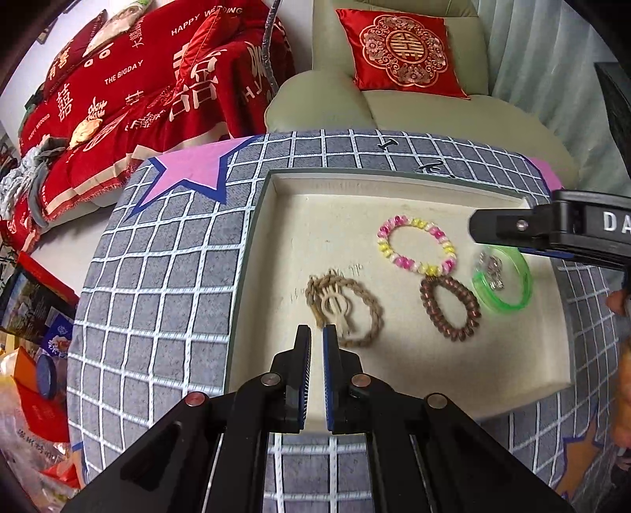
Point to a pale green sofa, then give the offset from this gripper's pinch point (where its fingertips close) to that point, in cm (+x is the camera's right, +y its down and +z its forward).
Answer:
[434, 111], offset (32.8, -48.6, 39.6)

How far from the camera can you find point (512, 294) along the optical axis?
0.180 meters

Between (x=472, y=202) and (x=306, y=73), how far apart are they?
639mm

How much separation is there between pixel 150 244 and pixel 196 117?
0.542m

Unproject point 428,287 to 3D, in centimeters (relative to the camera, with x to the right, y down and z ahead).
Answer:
(8.5, 1.4, 17.5)

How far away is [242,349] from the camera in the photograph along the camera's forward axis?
158 mm

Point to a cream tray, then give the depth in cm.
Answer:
(413, 193), 22.4 cm

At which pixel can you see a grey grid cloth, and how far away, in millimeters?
(166, 276), 207 millimeters

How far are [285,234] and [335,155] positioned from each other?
13.1cm

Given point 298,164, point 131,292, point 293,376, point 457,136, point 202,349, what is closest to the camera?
point 293,376

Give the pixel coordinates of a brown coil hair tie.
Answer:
[449, 307]

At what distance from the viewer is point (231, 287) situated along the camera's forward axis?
0.199m

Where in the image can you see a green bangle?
(502, 278)

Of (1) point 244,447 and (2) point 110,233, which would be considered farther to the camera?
(2) point 110,233

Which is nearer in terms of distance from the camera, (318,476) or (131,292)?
(318,476)

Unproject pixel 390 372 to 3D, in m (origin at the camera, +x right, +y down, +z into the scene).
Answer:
(0.052, 0.074, 0.160)

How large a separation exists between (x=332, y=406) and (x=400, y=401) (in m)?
0.021

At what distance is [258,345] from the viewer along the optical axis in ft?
0.563

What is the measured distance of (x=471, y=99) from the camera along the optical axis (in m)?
0.589

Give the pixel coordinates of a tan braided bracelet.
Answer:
(347, 307)

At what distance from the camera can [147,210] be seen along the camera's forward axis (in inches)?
9.87

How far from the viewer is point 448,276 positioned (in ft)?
0.592

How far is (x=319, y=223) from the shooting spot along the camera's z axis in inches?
8.71
